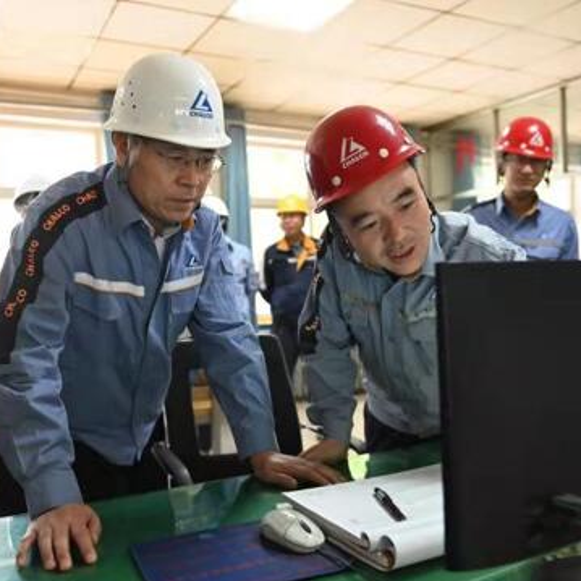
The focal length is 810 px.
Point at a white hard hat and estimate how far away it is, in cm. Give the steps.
Position in the image: (170, 102)
Opposite edges: (117, 88), (224, 118)
Apparent span = √((224 - 117)² + (118 - 88)²) = 111 px
True span ≈ 23.1 cm
Depth = focal length × true span / apparent span = 810 × 23.1 / 111 = 168.6 cm
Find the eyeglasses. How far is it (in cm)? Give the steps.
Position in the image: (186, 159)
Opposite edges: (151, 148), (220, 167)
Apparent span = √((220 - 151)² + (167 - 148)²) = 72 px
True span ≈ 14.9 cm
Depth = focal length × true span / apparent span = 810 × 14.9 / 72 = 167.6 cm
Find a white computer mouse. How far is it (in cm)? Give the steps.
Position in the image: (292, 531)
Opposite edges: (261, 520), (322, 542)
Apparent span = √((322 - 261)² + (542 - 520)²) = 65 px
True span ≈ 10.1 cm
Depth = focal length × true span / apparent span = 810 × 10.1 / 65 = 125.9 cm
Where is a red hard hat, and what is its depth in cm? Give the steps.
Position in the image: (353, 152)
Opposite edges: (308, 178), (400, 125)
Apparent span = √((400 - 308)² + (178 - 125)²) = 106 px
True span ≈ 20.0 cm
Depth = focal length × true span / apparent span = 810 × 20.0 / 106 = 152.8 cm
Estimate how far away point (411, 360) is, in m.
1.71
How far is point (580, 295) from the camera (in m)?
1.01
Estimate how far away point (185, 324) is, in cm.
183.3
